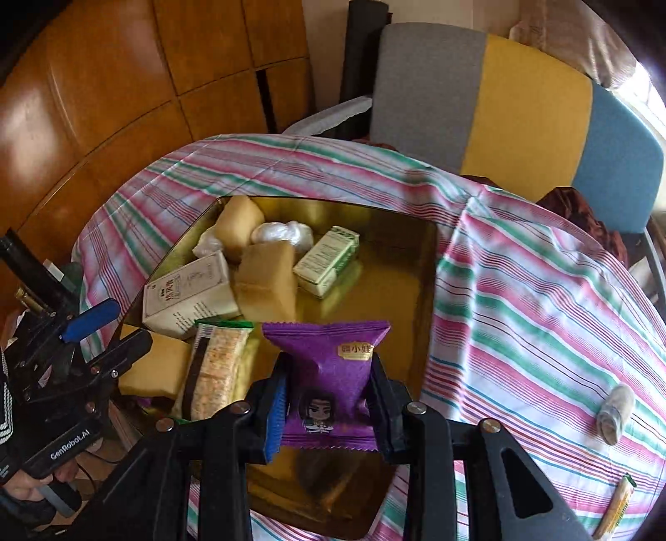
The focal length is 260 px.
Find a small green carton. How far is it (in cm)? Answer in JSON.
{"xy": [327, 259], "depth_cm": 24.0}
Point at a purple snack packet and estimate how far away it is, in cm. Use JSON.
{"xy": [328, 374], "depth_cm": 9.4}
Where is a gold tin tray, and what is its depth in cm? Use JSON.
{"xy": [399, 249], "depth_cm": 27.5}
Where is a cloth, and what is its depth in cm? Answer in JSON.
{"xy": [520, 291], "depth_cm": 22.8}
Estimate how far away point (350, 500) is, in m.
0.15
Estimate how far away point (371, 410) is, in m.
0.09
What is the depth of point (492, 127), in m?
0.54
